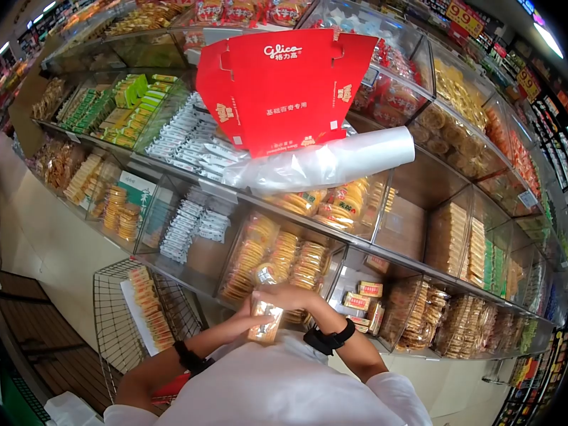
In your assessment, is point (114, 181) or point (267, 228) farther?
point (114, 181)

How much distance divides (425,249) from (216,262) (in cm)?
72.7

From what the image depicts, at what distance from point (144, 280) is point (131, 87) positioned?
751 mm

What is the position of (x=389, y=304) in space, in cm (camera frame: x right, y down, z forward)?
(43.0, 36.6, 75.4)

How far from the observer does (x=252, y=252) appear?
25.55 inches

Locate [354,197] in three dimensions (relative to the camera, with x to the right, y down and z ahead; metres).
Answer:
(0.167, -0.037, 0.500)

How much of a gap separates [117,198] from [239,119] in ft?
2.052

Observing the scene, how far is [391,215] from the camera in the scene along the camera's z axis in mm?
649

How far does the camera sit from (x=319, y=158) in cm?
42.5

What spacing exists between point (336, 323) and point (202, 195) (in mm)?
661

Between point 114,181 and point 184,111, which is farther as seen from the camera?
point 114,181

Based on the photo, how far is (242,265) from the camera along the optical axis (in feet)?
2.077

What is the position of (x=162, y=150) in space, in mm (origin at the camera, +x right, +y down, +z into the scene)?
(-301, -159, 470)

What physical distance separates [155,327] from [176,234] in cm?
41.3

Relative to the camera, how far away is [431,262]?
1.896 ft

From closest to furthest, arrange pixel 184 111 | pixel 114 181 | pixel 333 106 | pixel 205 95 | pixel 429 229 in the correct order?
pixel 205 95 → pixel 333 106 → pixel 184 111 → pixel 429 229 → pixel 114 181

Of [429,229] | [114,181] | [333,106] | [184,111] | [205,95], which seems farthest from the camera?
[114,181]

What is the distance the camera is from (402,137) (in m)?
0.380

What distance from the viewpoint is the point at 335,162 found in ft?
1.386

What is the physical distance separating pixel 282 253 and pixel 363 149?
0.394 metres

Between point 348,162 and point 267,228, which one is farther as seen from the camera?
point 267,228

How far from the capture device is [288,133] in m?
0.416

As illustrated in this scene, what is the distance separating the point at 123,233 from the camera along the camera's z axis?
643mm
